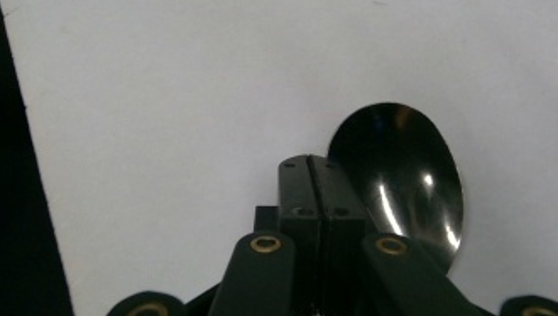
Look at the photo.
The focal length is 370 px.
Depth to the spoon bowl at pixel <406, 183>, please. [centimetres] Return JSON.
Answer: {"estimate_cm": 9.2}
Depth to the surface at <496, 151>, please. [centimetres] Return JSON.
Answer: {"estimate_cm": 11.0}
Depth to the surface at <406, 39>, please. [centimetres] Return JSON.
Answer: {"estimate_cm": 12.7}
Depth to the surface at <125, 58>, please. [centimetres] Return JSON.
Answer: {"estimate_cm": 13.8}
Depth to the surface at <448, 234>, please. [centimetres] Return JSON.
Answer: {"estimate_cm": 8.9}
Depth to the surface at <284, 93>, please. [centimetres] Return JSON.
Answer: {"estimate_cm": 12.5}
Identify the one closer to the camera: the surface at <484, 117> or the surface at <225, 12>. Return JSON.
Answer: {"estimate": "surface at <484, 117>"}
